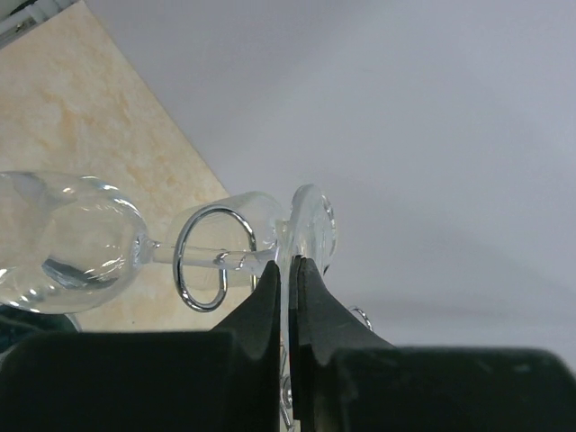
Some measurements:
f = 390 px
1. i need the depth for the spot at [158, 301]
0.568 metres
2. In terms of distance from the camera, by what margin does the spot at [220, 99] exceed the spot at [397, 58]?
0.110 metres
3. Which one is less deep in the scene, the spot at [173, 51] or the spot at [366, 196]?
The spot at [173, 51]
4. Depth estimate for the spot at [315, 325], please.
0.084 metres
